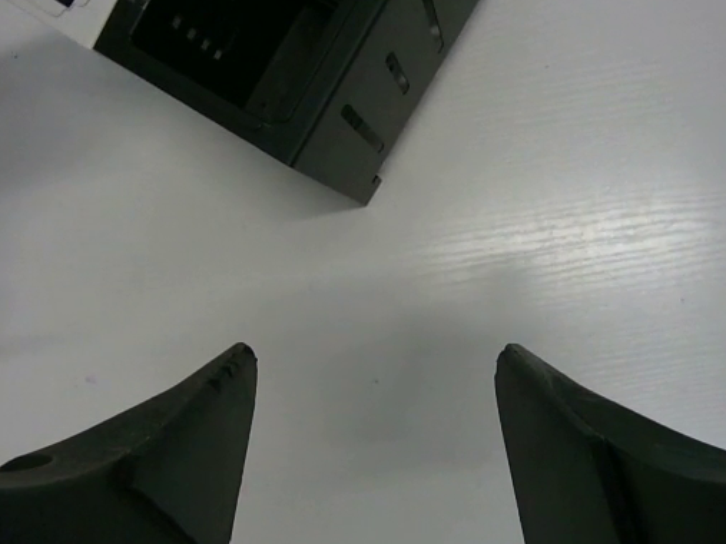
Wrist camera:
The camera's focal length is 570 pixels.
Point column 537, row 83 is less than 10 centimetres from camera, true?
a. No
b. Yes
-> a. No
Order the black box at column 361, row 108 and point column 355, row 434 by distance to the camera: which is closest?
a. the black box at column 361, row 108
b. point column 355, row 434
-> a. the black box at column 361, row 108
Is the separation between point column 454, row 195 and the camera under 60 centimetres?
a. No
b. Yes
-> b. Yes
